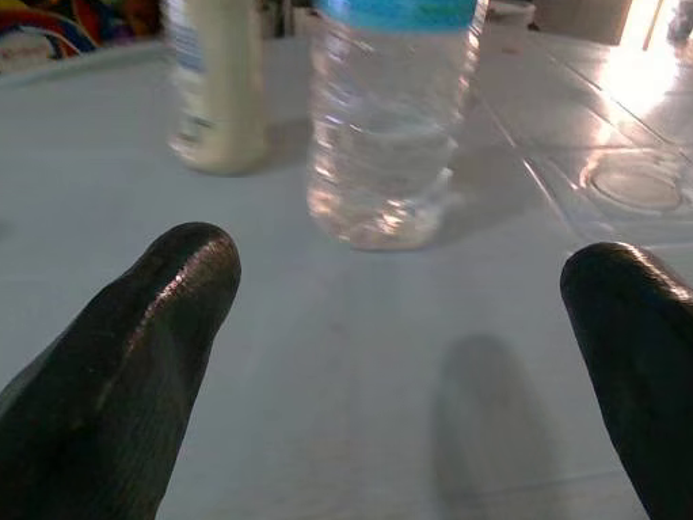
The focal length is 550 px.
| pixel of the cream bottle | (212, 48) |
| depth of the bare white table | not in the image |
